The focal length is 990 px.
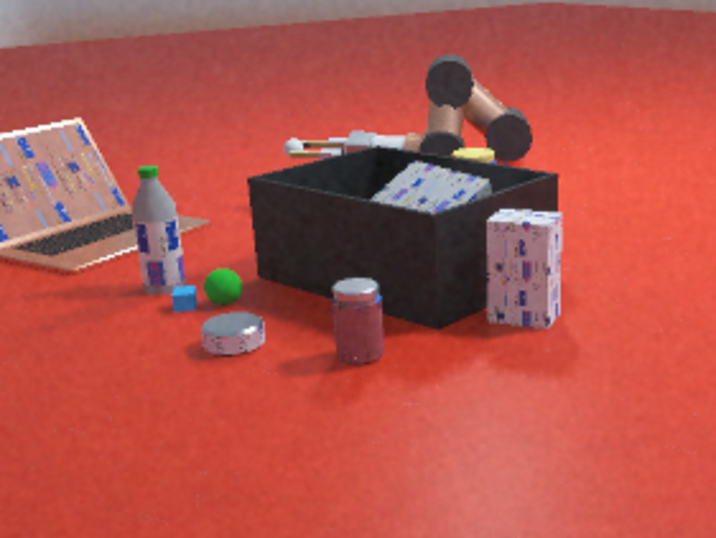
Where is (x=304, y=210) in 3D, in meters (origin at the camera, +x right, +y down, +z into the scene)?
(-0.079, -0.089, 1.561)

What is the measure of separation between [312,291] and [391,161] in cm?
33.7

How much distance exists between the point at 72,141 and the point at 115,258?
1.292ft

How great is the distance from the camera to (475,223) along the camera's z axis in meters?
1.433

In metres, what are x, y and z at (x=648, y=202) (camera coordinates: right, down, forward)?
(0.600, -0.139, 2.007)

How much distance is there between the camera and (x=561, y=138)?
266.5 cm

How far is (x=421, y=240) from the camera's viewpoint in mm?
1396

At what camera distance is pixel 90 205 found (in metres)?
2.078

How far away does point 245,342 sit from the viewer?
1375 mm

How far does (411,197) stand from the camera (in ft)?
5.249

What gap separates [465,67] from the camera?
192.8 centimetres

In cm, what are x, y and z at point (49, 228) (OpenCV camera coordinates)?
(-58.3, -7.5, 199.5)

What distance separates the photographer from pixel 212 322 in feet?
4.625

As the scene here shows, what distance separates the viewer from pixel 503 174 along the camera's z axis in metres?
1.631
